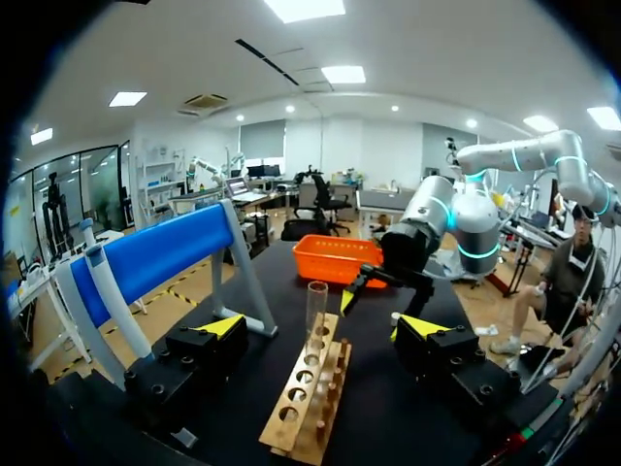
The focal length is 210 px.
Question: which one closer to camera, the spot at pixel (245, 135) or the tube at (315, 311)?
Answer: The tube at (315, 311).

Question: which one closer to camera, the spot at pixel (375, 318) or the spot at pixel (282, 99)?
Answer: The spot at pixel (375, 318).

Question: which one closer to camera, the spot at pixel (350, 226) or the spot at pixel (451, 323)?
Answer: The spot at pixel (451, 323).

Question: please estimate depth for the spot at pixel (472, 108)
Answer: 244 cm.

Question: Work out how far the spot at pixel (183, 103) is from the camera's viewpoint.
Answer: 261 cm.

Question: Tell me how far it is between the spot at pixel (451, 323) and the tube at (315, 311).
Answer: 41 cm.

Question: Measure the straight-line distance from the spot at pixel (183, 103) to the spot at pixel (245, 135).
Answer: 277 cm.

